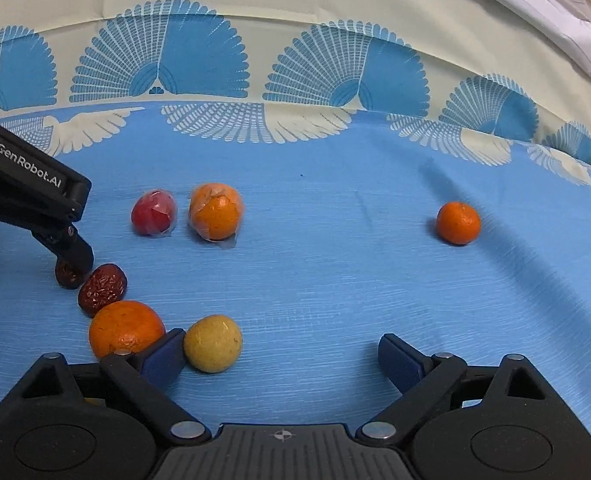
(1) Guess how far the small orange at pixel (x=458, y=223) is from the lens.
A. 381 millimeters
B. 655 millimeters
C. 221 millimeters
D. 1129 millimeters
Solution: C
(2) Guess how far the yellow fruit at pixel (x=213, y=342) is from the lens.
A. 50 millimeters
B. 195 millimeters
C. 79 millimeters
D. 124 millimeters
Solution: D
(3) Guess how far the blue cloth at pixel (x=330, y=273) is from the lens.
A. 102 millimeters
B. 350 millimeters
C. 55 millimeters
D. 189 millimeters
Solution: D
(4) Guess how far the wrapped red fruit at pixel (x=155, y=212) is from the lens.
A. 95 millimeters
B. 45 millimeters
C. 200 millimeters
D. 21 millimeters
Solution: C
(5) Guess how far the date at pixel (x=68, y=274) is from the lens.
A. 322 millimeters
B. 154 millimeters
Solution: B
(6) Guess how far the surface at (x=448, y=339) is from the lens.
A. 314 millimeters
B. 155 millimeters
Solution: B
